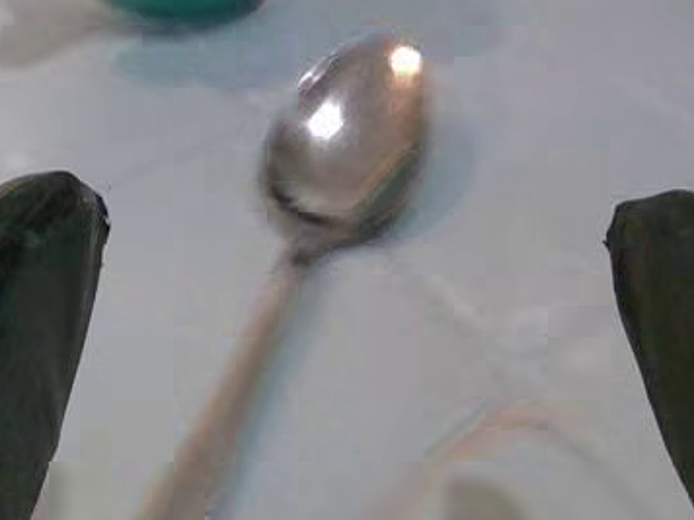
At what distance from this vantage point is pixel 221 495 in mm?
135

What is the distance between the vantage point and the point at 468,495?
0.139 m

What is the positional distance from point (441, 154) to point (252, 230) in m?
0.057

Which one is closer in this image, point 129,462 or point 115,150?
point 129,462

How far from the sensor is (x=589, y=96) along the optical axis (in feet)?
0.765

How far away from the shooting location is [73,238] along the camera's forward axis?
0.289 feet

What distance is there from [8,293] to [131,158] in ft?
0.452

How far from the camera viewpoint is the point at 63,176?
0.303 feet

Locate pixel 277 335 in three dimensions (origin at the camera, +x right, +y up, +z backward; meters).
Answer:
(-0.014, -0.015, -0.160)

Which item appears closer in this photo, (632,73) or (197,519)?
(197,519)

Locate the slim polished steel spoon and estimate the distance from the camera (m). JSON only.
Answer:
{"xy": [320, 184], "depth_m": 0.183}

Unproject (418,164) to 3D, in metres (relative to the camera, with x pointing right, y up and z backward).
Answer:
(0.017, 0.024, -0.197)

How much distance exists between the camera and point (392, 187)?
0.611 ft

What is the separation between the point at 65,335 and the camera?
0.087 m

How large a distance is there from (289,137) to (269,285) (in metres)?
0.043

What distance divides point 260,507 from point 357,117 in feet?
0.317

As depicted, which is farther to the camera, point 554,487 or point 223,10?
point 223,10

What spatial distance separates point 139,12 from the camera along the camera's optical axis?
0.797 ft
